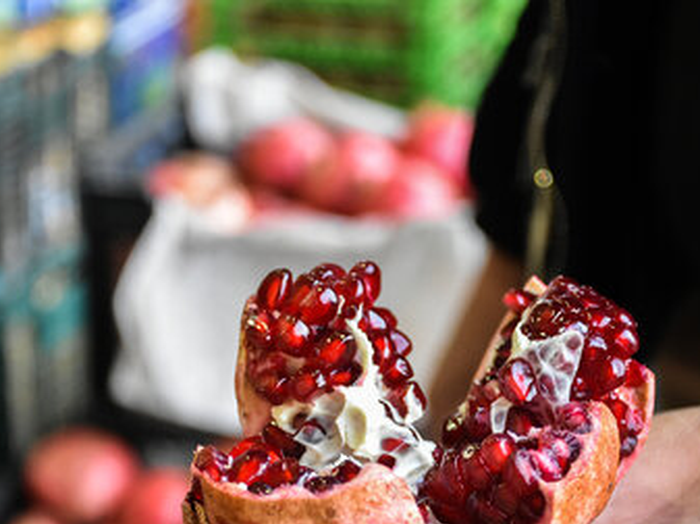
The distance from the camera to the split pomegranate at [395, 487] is 43.7 cm.
